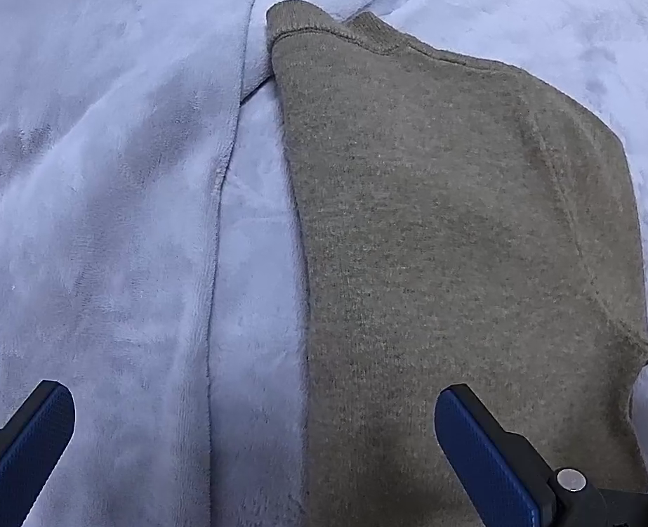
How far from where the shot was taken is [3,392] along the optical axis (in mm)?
167

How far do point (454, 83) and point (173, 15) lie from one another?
0.586ft

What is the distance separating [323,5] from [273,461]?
0.28 metres

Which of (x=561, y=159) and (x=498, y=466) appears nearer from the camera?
(x=498, y=466)

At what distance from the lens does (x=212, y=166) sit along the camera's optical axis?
0.22 meters

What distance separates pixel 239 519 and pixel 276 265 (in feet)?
0.42

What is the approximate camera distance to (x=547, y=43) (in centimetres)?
29.9

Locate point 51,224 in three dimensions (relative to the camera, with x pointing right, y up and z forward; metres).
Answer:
(-0.137, 0.020, 0.189)

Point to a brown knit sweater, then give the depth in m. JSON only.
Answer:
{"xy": [451, 272], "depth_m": 0.198}

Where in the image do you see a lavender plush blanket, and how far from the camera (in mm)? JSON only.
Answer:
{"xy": [2, 131], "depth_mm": 192}

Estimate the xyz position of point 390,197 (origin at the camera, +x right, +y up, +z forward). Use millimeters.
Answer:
(32, 31, 201)

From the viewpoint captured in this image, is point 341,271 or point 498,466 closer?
point 498,466

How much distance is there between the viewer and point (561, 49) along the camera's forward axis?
11.90 inches

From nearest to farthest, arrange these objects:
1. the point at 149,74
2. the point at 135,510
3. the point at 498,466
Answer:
1. the point at 498,466
2. the point at 135,510
3. the point at 149,74

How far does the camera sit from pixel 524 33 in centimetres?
29.5

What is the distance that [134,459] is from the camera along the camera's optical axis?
0.17 meters

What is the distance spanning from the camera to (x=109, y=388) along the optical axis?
181 millimetres

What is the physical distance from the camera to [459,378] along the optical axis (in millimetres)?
187

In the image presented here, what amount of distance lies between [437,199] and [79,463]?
8.44 inches
